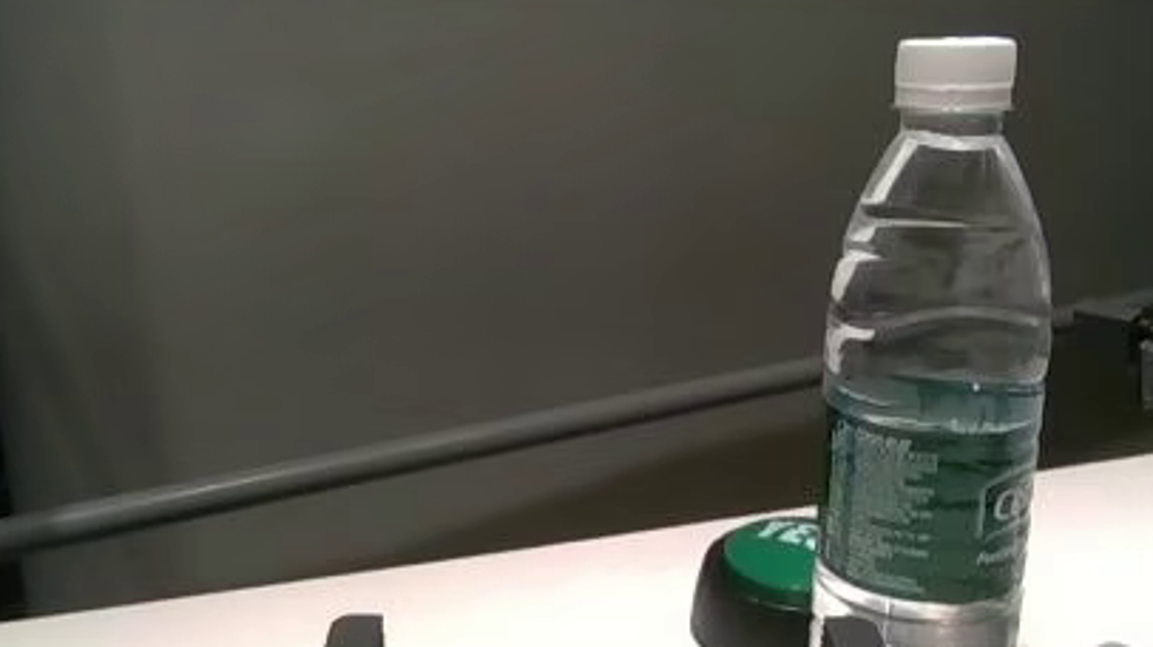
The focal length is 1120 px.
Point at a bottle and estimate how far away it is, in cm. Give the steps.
Location: (941, 407)
Edge pixels: (824, 365), (1044, 387)
Apparent size = √((1044 − 824)² + (387 − 365)²) = 221 px
Real size ≈ 6.0 cm
Depth = focal length × real size ÷ apparent size = 1120 × 6.0 ÷ 221 = 30.4 cm
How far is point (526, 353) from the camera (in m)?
0.987
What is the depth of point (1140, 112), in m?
1.232
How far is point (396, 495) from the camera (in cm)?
99.2
